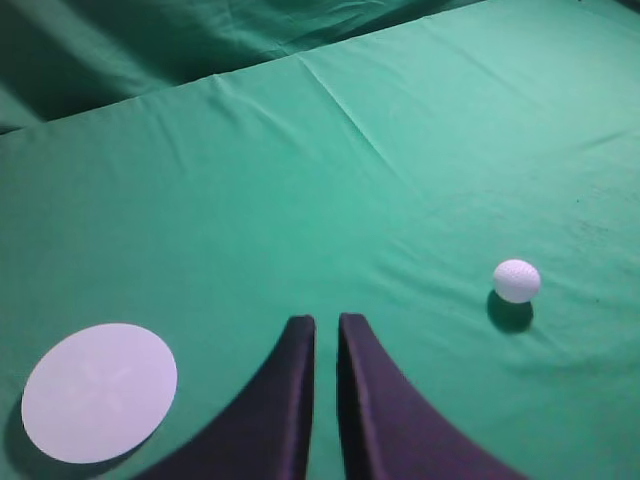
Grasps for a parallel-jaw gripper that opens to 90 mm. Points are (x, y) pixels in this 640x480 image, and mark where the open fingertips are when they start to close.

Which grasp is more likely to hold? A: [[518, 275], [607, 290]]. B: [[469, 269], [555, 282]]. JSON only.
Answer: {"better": "B", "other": "finger_hits_object"}

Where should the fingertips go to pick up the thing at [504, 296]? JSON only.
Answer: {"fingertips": [[481, 272], [545, 302]]}

